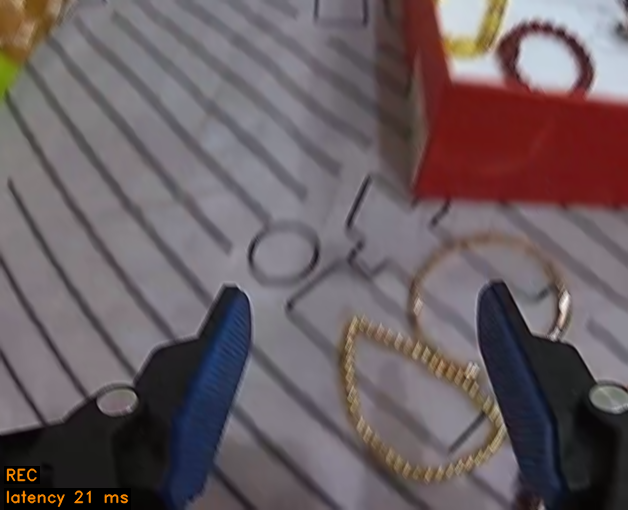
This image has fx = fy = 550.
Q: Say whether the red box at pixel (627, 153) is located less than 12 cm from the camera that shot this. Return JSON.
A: {"answer": false}
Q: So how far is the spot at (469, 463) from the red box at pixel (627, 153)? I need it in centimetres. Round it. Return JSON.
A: {"answer_cm": 13}
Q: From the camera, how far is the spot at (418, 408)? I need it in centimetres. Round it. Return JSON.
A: {"answer_cm": 17}
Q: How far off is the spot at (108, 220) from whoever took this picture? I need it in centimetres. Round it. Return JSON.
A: {"answer_cm": 20}
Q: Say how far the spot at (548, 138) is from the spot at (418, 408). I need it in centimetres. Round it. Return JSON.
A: {"answer_cm": 10}
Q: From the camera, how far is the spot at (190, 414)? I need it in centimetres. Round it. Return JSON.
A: {"answer_cm": 8}
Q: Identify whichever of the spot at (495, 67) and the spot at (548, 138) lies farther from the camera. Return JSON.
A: {"answer": "spot at (495, 67)"}
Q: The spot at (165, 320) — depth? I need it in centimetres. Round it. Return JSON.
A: {"answer_cm": 19}
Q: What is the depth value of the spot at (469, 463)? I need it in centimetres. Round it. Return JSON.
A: {"answer_cm": 17}
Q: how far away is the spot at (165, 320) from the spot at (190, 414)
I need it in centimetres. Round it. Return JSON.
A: {"answer_cm": 11}
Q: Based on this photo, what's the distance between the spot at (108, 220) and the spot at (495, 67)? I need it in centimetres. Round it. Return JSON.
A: {"answer_cm": 20}
